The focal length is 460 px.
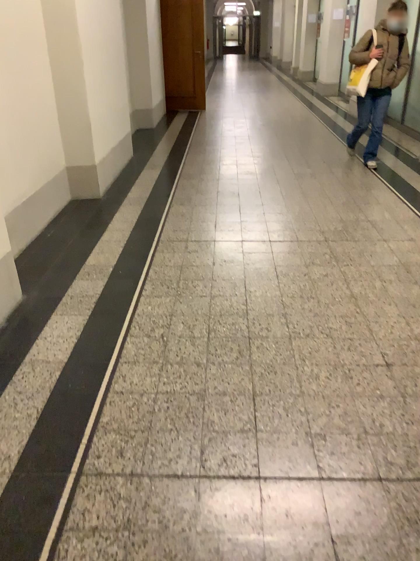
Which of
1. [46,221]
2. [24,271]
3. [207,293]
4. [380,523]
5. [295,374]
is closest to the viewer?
[380,523]

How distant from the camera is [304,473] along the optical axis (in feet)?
5.16

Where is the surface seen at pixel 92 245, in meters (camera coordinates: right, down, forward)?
(-0.83, -0.20, 3.27)

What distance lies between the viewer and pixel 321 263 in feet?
9.90

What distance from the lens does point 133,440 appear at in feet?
5.59

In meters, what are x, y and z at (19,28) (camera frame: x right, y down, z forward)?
(-1.26, -1.64, 3.10)

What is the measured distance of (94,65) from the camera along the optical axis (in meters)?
4.13

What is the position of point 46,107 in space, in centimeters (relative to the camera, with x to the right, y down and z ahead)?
(-126, -129, 359)

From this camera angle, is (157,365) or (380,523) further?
(157,365)

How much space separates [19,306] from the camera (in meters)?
2.55

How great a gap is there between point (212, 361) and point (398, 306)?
1124mm

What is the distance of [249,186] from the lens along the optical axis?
448cm

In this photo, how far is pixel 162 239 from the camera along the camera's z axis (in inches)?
133

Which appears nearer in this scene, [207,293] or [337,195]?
[207,293]

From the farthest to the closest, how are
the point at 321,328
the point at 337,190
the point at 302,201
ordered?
the point at 337,190
the point at 302,201
the point at 321,328

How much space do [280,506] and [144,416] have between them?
2.02ft

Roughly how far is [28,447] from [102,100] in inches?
147

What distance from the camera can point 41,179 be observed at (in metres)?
3.51

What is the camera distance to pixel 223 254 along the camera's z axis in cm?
314

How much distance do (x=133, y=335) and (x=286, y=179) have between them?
2.90 metres

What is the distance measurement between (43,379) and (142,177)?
3088 mm

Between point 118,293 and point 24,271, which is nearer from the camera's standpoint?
point 118,293

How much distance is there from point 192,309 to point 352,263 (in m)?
1.17
